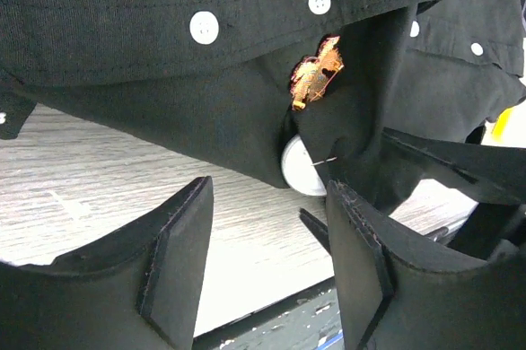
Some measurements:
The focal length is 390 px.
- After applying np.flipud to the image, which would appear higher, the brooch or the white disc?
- the white disc
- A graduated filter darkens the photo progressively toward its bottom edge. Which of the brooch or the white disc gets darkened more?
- the white disc
